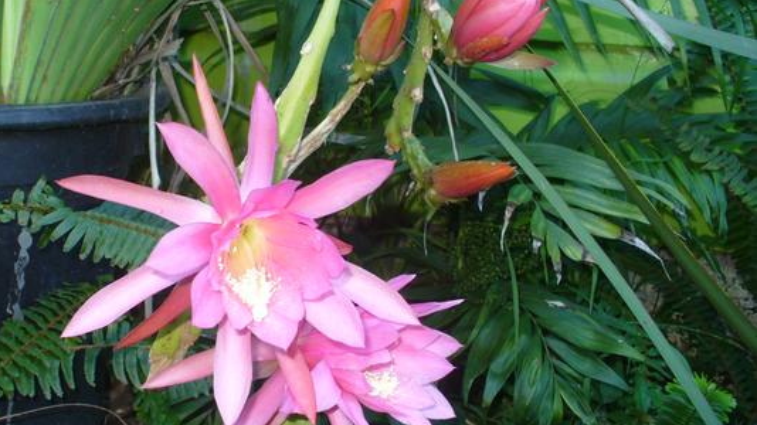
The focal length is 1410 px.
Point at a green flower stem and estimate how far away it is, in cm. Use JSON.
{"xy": [312, 55], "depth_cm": 61.1}
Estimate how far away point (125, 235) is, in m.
0.92
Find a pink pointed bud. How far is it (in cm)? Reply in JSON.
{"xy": [383, 29], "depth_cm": 62.2}
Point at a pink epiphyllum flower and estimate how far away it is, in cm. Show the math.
Location: (245, 247)
Endpoints: (64, 179), (413, 323)
Span in the image = √((413 - 64)² + (323 - 179)²) = 378 px
Physical span ≈ 15.6 cm
Distance from the camera = focal length × physical span / span in the image = 1410 × 15.6 / 378 = 58.2 cm
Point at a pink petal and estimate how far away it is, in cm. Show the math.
Location: (142, 199)
Endpoints: (61, 179), (219, 217)
Span in the image = √((219 - 61)² + (217 - 179)²) = 163 px
Physical span ≈ 6.8 cm
Distance from the camera = focal length × physical span / span in the image = 1410 × 6.8 / 163 = 58.8 cm
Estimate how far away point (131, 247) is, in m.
0.91
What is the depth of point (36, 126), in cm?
91.8
